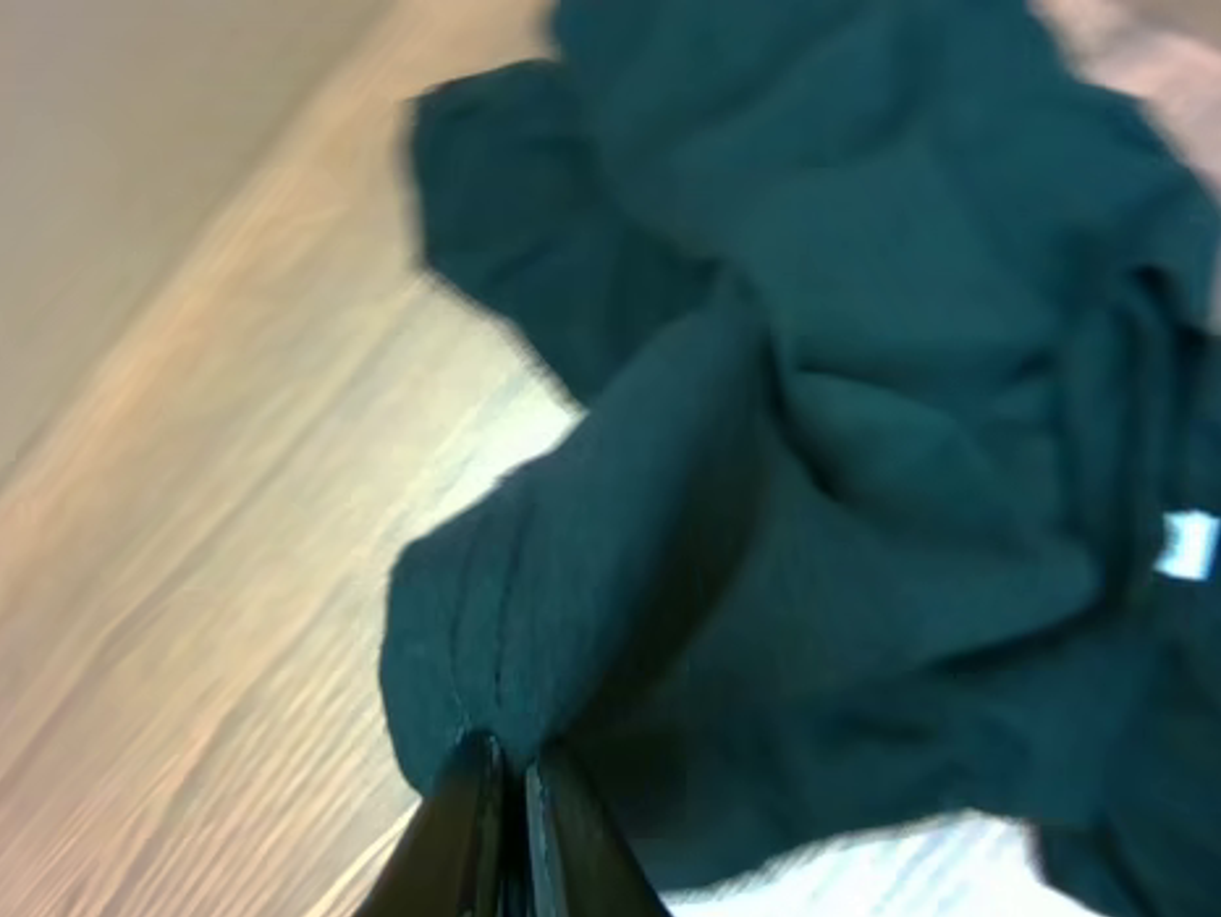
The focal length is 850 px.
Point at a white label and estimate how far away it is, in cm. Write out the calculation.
Pixel: (1190, 525)
Edges: (1182, 577), (1196, 513)
Apparent size = √((1196 − 1182)² + (577 − 513)²) = 66 px
Real size ≈ 2.5 cm
Depth = focal length × real size ÷ apparent size = 850 × 2.5 ÷ 66 = 32.2 cm
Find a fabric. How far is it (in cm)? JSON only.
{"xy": [842, 244], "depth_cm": 37.8}
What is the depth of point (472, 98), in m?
0.517
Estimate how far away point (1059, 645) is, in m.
0.328
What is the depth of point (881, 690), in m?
0.333
